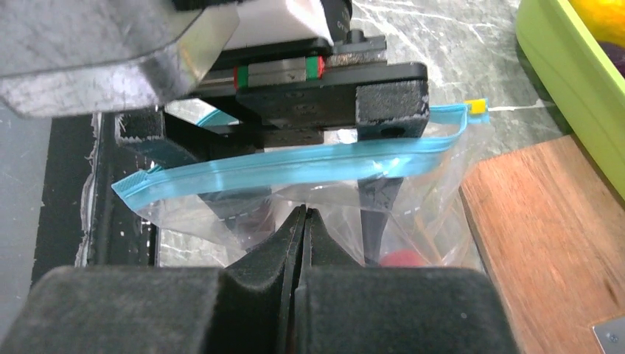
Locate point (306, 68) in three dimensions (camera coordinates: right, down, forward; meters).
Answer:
(-0.004, -0.034, 0.101)

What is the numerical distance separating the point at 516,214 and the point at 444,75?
168 millimetres

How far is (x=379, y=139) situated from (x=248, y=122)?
7.4 cm

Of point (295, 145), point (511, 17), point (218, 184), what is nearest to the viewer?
point (218, 184)

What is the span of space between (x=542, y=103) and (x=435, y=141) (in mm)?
325

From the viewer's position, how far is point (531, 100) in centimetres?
35.0

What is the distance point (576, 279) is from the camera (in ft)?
0.955

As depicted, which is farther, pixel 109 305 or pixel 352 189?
pixel 352 189

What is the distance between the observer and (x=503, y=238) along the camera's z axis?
30.2 cm

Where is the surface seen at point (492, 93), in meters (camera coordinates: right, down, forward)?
(0.194, -0.091, 0.353)

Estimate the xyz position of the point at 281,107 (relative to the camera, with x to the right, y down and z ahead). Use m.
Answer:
(-0.013, -0.025, 0.118)

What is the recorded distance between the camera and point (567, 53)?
0.919 feet

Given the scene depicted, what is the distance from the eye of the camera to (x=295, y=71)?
0.333 feet

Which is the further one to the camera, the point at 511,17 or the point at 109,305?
the point at 511,17

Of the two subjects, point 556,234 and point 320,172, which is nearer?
point 320,172

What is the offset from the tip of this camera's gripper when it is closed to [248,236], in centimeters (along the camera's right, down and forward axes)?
(-3.0, 1.2, 1.4)

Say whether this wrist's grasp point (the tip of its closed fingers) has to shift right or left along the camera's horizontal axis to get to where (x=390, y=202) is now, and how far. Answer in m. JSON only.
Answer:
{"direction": "right", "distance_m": 0.037}

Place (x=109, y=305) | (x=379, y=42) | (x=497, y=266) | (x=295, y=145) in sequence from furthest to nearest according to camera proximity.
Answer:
1. (x=497, y=266)
2. (x=295, y=145)
3. (x=379, y=42)
4. (x=109, y=305)

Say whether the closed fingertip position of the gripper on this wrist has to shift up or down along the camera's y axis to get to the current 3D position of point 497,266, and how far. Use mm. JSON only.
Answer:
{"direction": "down", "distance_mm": 66}

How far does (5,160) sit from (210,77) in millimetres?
378

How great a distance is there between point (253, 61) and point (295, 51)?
0.016 meters

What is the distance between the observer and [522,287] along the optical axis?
0.291m

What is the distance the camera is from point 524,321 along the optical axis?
284mm

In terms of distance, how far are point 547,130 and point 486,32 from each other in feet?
0.438

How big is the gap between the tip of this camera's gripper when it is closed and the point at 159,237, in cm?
23.7

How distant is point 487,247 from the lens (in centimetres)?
30.0

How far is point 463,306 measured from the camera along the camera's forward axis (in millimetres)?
31
